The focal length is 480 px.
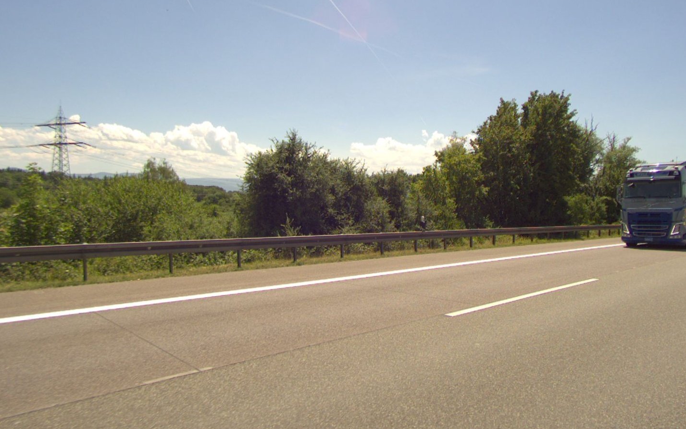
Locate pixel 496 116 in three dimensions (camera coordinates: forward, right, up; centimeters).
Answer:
(3528, 1124, 692)

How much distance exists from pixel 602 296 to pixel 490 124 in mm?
25847

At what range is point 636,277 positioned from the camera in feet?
36.2

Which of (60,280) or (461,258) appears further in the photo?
(461,258)

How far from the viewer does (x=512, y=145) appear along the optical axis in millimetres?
33525

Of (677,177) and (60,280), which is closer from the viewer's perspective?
(60,280)

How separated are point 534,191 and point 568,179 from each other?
421 cm

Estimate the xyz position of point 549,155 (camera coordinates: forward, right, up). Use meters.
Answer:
(32.14, 13.77, 3.81)

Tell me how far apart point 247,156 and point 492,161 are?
21.2 m

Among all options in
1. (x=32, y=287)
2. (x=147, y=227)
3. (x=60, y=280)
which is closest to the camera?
(x=32, y=287)

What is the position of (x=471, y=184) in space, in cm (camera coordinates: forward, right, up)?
(3169, 849, 190)

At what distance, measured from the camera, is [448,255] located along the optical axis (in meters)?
16.4

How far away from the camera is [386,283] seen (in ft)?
32.4

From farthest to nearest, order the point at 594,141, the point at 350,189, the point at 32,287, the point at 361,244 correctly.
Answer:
the point at 594,141 > the point at 350,189 > the point at 361,244 > the point at 32,287

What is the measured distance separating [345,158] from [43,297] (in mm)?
14413

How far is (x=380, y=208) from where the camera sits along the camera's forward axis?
21.1 meters

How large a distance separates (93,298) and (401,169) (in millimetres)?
16756

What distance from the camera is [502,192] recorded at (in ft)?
103

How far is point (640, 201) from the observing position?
2208 cm

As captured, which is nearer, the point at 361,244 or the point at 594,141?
the point at 361,244

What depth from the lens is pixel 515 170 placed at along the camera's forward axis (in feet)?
105

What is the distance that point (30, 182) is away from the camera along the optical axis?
13.7m

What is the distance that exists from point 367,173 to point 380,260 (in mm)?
9402
